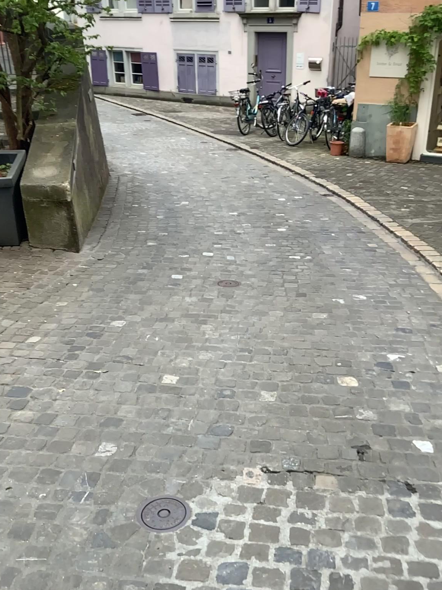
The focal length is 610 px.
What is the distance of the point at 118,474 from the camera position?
237 centimetres

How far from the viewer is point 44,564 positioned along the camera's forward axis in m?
1.94

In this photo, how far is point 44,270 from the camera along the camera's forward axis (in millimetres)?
4822

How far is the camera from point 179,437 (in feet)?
8.60

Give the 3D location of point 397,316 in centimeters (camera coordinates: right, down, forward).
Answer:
(115, 14, 395)

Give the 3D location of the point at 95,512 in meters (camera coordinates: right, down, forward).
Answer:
(-0.45, 0.77, 2.17)

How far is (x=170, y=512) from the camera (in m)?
2.17

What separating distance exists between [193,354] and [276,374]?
51 cm

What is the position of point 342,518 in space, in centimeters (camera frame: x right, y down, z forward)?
(43, 78, 213)

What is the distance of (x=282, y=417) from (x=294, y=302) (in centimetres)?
154

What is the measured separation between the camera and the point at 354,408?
285 centimetres

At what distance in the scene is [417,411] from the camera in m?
2.82

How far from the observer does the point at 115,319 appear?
387cm

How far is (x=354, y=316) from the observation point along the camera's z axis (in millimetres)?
3959

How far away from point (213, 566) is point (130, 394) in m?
1.18

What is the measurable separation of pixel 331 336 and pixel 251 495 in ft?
5.21
